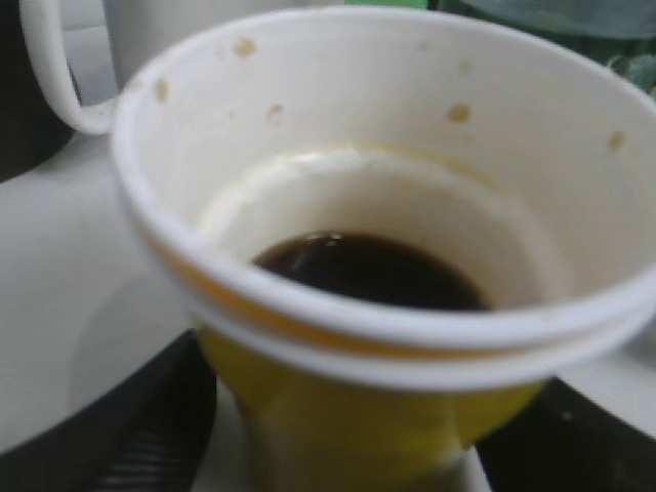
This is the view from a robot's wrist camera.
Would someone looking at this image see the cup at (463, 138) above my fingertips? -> yes
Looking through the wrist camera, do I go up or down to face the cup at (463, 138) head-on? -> up
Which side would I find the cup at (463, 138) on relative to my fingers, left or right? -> right
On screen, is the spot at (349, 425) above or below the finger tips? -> below
